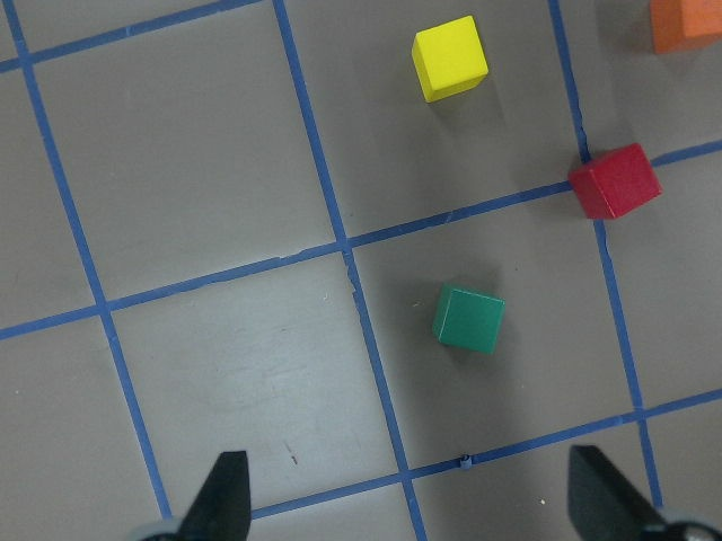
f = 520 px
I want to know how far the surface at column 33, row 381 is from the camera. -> Roughly 50.7 centimeters.
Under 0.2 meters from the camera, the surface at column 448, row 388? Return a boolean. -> False
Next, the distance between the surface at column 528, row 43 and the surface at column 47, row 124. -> Roughly 45.0 centimeters.
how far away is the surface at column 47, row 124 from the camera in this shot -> Roughly 48.3 centimeters.
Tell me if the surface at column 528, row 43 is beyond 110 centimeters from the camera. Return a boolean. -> False
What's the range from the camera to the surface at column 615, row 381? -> Roughly 51.3 centimeters.
